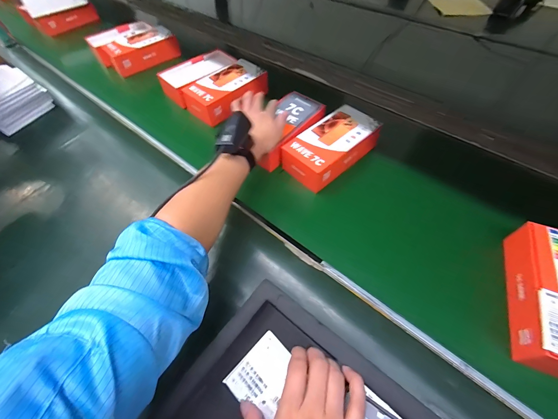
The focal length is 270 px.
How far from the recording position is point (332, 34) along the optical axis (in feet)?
3.96

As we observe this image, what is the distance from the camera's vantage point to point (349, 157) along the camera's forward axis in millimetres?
504

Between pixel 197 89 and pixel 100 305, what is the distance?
0.50 m

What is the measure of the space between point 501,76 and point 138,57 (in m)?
1.38

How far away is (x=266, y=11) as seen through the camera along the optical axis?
149.0 centimetres

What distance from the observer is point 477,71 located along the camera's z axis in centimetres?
111.2

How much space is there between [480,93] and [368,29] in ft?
1.85

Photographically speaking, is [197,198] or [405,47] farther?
[405,47]

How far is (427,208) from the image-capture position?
65.6 centimetres

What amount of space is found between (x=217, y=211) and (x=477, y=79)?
1317 mm

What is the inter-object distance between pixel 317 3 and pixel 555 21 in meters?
0.90

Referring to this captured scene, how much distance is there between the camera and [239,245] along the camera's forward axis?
44.9 centimetres

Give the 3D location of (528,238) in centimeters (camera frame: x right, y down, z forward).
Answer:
(34.8, 4.1, 37.5)

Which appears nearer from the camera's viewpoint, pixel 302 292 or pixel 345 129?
pixel 302 292

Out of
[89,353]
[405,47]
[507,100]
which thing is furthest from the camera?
[507,100]

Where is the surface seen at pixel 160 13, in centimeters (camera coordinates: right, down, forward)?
(-52.2, -86.7, 118.8)

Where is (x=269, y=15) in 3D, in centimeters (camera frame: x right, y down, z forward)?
(-5.1, -104.3, 144.4)

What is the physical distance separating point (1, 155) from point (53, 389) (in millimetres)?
677

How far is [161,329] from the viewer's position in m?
0.24

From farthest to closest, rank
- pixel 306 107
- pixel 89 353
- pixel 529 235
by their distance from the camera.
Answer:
pixel 306 107 → pixel 529 235 → pixel 89 353

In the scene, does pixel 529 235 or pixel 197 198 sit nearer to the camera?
pixel 197 198

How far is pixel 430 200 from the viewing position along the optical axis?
0.66 metres

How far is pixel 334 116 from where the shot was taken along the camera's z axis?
53.8cm
